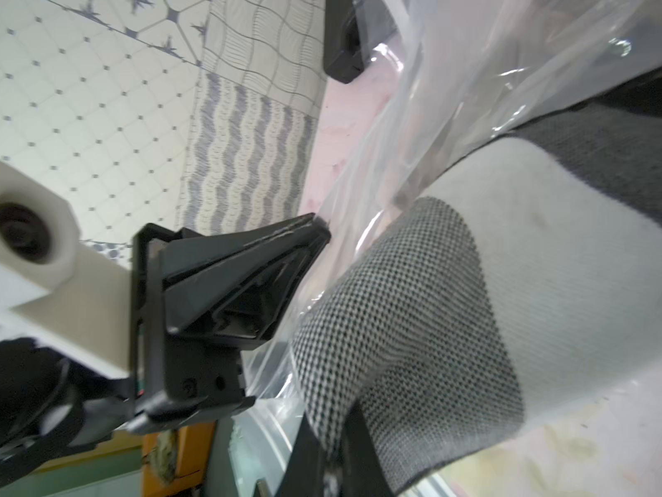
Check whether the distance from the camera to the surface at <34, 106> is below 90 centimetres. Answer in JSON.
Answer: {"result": true}
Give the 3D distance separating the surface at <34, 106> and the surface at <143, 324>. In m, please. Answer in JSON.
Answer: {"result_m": 0.539}
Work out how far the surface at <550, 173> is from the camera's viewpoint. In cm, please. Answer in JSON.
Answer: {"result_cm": 12.4}
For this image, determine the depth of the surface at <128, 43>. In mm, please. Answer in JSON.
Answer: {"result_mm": 464}
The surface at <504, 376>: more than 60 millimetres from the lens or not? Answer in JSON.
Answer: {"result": true}
